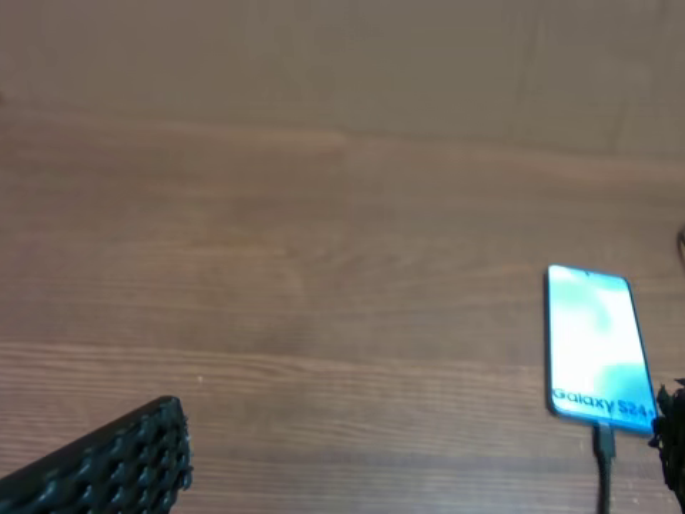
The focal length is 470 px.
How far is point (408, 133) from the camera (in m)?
0.627
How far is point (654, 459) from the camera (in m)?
0.303
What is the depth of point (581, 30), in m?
0.552
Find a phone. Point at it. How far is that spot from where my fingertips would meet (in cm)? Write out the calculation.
Where the fingertips would meet: at (407, 421), depth ≈ 9.5 cm
Phone: at (600, 383), depth ≈ 33.5 cm
Forward = object depth − fingertip depth = 33.5 − 9.5 = 24.0 cm
Right of the fingertips ≈ 13.7 cm
Down from the fingertips ≈ 5.8 cm
Total distance = √(forward² + right² + down²) = √(24.0² + 13.7² + 5.8²) = 28.2 cm
